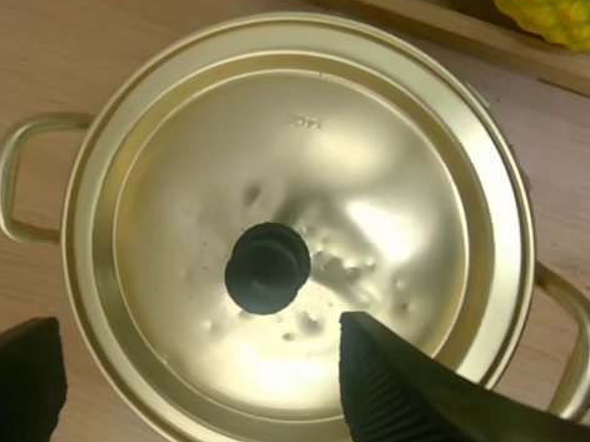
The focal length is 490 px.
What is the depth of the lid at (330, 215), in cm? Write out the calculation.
Physical size ≈ 17.0 cm
Edges: (101, 367), (486, 113)
Size in the image = √((486 - 101)² + (367 - 113)²) = 461 px
Distance from the camera = focal length × physical size / size in the image = 490 × 17.0 / 461 = 18.1 cm
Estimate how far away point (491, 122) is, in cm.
15.8
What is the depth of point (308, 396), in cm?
18.6
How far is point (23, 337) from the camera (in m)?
0.100
